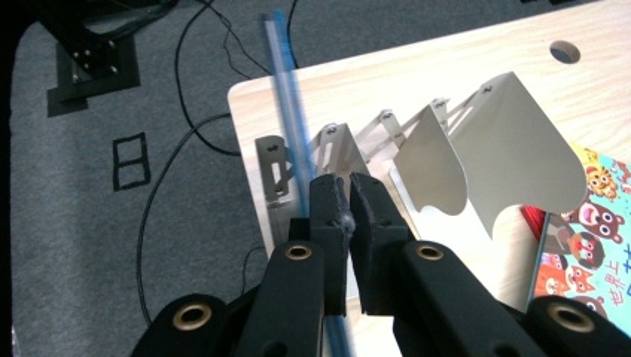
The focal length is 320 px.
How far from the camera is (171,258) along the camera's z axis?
1012 millimetres

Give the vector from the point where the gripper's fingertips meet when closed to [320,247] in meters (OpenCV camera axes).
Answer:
(-0.008, 0.009, -0.039)

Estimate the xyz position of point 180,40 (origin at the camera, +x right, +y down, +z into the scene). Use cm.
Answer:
(-56.2, -57.4, 133.8)

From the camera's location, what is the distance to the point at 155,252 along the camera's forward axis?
1.017 metres

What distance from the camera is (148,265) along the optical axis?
100.2 centimetres

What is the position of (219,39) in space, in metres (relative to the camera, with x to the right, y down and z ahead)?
(-0.403, -0.584, 1.349)

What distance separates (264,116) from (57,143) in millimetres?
1091

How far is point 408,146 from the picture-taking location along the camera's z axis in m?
0.368

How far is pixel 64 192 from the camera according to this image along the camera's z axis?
42.59 inches

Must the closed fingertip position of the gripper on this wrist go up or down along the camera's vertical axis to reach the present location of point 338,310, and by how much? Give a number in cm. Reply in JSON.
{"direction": "down", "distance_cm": 2.5}

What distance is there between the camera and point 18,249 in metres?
1.012

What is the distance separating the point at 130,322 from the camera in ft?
3.090

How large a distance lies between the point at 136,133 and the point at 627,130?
1318 mm

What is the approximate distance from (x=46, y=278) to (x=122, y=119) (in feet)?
1.888

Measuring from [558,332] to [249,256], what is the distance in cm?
102.4

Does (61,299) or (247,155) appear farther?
(61,299)

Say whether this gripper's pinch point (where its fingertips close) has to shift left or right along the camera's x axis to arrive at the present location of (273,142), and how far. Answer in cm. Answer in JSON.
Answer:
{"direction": "left", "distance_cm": 4.6}

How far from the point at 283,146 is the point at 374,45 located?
1.262 meters

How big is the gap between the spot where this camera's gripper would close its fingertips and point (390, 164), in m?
0.346

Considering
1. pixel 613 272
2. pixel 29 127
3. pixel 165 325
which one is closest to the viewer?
pixel 165 325

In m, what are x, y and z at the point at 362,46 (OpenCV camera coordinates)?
(0.201, -0.566, 1.384)

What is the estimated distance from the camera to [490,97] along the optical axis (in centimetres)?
32.9

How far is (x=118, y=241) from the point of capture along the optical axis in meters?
1.026

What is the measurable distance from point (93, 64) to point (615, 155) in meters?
1.534

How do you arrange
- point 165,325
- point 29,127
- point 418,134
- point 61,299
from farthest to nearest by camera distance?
point 29,127, point 61,299, point 418,134, point 165,325

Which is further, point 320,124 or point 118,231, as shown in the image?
point 118,231

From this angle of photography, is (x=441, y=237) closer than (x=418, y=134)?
No
